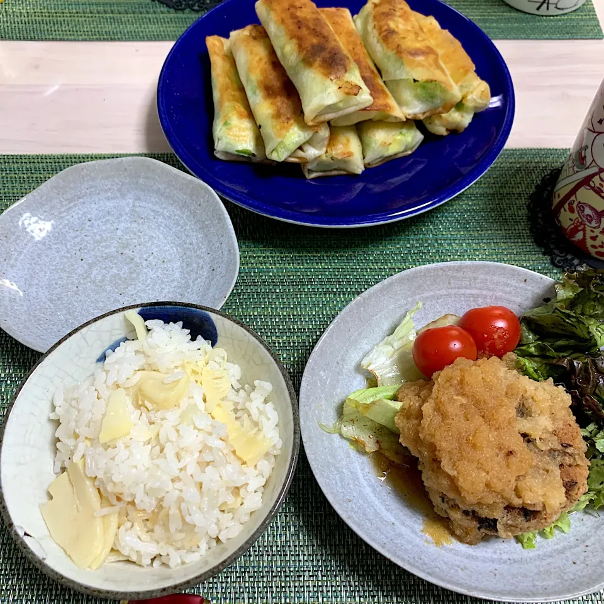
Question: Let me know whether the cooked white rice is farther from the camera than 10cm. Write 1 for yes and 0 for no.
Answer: 1

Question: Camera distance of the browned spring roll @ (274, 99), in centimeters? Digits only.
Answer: 42.4

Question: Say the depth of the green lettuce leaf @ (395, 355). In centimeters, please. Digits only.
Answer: 37.4

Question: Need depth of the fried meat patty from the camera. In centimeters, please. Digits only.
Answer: 32.0

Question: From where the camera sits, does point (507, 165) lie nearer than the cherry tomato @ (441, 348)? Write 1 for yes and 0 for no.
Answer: 0

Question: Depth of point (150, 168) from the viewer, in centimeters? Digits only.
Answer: 42.4

